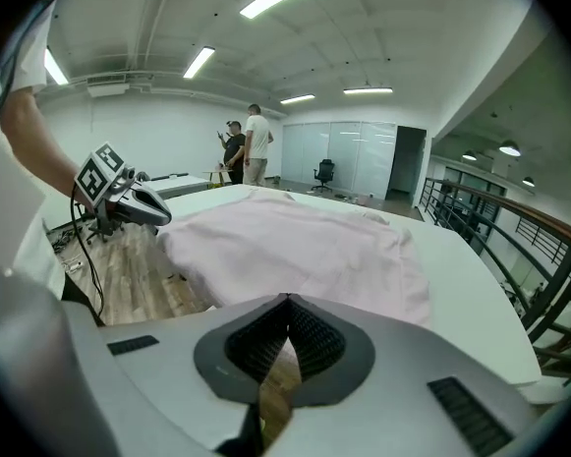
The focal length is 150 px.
far object the surface at x=254, y=114 vs the surface at x=307, y=125 = The surface at x=307, y=125.
the surface at x=407, y=122 camera range = 3.0m.
closer one (the surface at x=328, y=137, the surface at x=164, y=169) = The surface at x=164, y=169.
